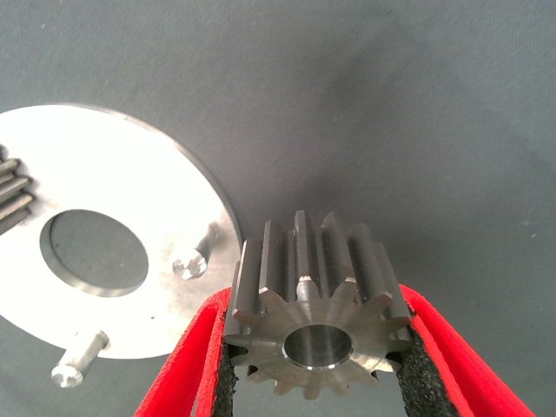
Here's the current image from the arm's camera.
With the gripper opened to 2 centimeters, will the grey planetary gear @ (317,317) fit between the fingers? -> No.
